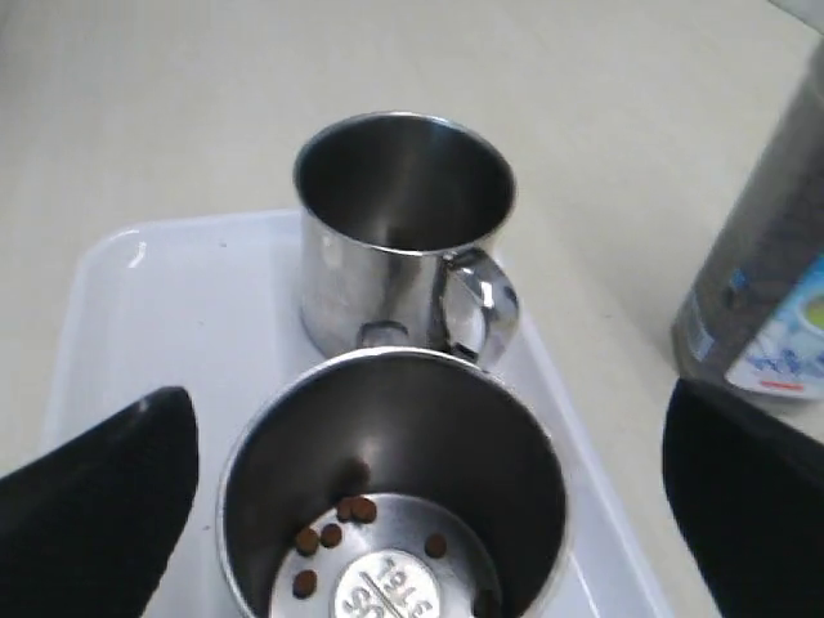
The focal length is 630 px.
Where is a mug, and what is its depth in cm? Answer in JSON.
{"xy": [407, 193], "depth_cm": 28.6}
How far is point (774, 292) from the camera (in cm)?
22.5
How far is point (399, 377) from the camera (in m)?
0.20
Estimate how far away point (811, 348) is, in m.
0.23
